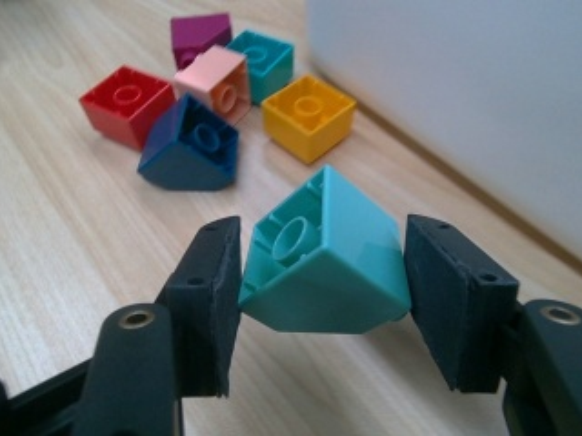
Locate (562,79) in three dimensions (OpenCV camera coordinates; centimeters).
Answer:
(8.2, -4.2, 11.9)

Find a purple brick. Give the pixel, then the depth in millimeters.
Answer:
(200, 35), 200 millimeters

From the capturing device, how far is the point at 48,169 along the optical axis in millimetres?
188

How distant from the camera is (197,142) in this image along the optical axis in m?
0.17

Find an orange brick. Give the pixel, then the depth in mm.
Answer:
[310, 115], 180 mm

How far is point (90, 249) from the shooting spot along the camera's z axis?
0.16m

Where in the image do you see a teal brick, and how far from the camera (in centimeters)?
(324, 260), 8.1 centimeters

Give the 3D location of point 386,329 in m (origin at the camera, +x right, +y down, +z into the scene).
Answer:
(0.035, 0.041, 0.145)

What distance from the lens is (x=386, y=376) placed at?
0.444 ft

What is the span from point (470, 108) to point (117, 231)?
15.2 cm

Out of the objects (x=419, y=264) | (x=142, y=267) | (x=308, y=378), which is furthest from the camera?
(x=142, y=267)

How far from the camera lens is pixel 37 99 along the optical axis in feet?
0.72

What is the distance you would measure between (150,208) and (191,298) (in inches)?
4.59

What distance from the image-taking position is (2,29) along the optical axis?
0.854 ft

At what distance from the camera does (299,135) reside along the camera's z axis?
0.18 meters

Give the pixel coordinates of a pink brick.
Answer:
[217, 80]

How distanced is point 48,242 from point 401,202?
0.15m

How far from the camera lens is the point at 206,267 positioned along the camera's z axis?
7.6 cm

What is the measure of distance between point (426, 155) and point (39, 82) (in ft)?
0.72

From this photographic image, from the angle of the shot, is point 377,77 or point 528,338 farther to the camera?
point 377,77

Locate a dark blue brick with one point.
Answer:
(188,144)

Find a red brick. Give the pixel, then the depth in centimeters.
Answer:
(126, 102), 18.4 centimeters

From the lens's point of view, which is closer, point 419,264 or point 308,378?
point 419,264
